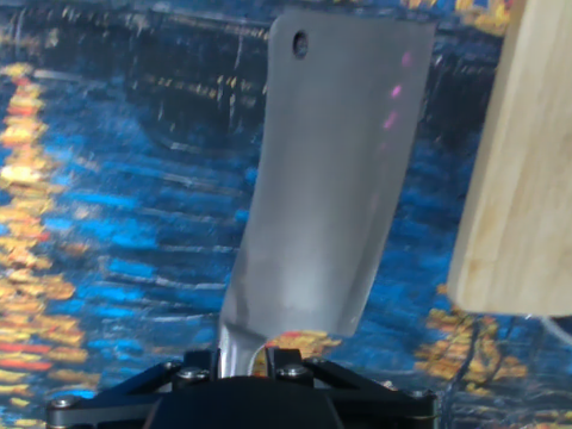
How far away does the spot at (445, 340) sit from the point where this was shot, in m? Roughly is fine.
Roughly 0.33 meters.
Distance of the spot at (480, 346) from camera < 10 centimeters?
no
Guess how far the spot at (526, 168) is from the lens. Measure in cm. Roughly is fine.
It's roughly 29 centimeters from the lens.
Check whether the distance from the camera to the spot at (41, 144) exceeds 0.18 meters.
yes
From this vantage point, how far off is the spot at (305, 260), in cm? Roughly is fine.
It's roughly 29 centimeters from the lens.
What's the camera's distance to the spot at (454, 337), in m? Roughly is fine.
Estimated at 0.33 meters.
